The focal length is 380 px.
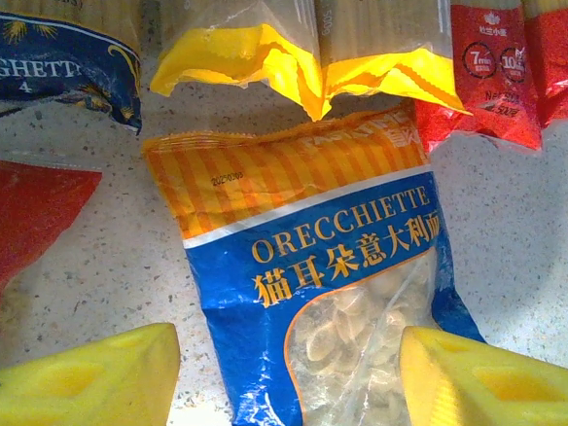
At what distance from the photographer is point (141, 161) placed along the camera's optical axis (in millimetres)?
222

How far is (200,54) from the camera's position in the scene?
0.468 ft

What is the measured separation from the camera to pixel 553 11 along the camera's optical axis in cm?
23.8

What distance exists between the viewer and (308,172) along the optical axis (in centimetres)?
20.1

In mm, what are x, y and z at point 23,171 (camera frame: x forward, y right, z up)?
(175, -122, 19)

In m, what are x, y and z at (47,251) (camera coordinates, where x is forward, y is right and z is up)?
(0.197, -0.125, -0.020)

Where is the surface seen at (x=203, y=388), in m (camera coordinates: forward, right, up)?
(0.216, -0.046, -0.100)

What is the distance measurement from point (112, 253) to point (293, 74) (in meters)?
0.137

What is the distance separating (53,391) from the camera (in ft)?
0.226

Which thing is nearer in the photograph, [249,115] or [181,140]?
[181,140]

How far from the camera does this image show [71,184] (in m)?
0.182

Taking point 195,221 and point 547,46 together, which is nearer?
point 195,221

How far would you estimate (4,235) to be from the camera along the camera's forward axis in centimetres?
15.9

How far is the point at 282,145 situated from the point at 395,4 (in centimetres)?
8.8

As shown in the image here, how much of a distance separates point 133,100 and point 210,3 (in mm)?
47

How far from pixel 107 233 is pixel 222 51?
4.83 inches

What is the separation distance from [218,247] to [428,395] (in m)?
0.127

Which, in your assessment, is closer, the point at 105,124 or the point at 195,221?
the point at 195,221

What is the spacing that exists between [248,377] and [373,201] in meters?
0.114

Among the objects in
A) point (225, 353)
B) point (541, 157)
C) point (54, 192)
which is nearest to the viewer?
point (54, 192)

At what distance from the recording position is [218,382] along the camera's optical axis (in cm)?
21.9

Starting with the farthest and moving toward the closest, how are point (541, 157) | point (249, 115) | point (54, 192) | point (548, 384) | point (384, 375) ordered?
1. point (541, 157)
2. point (249, 115)
3. point (384, 375)
4. point (54, 192)
5. point (548, 384)

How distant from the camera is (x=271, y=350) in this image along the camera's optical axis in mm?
191
